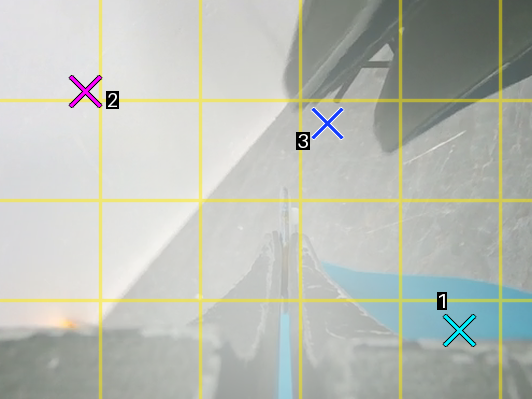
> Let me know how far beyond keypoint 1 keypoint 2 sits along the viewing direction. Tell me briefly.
Around 297 mm, I think.
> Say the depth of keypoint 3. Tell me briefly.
The depth is 621 mm.
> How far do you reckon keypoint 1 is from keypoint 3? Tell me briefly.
Best guess: 369 mm.
